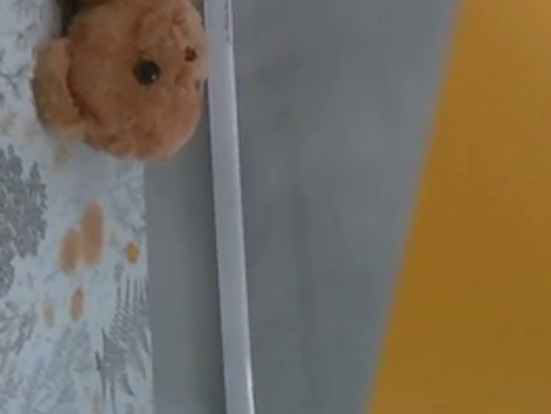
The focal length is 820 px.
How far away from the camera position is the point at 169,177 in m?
0.834

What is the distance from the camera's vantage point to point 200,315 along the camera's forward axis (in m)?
0.855

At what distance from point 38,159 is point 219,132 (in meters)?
0.319

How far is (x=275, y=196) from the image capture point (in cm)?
83.5

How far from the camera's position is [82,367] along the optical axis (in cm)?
59.6

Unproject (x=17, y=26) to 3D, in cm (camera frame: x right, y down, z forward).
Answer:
(-15.6, -11.0, 50.1)

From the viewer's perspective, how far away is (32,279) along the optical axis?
523 millimetres

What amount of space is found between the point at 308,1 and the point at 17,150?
394 mm

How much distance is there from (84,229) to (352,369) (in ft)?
1.172

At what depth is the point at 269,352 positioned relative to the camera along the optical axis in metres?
0.858

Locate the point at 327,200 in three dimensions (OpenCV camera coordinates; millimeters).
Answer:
(53, -7, 827)

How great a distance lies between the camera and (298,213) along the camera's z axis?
2.735 feet

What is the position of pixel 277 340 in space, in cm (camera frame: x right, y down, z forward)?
(0.4, 13.3, 85.5)

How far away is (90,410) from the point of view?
0.613m

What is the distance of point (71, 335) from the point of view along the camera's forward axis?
58.0cm
